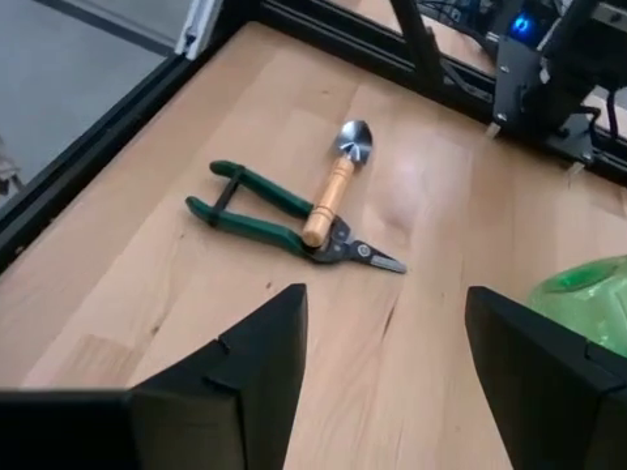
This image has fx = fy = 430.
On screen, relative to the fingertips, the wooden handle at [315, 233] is higher.
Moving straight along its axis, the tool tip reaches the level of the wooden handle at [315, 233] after 18.2 centimetres.
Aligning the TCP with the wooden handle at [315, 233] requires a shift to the left.
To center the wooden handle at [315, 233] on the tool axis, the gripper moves 3.6 centimetres left and 4.8 centimetres down.
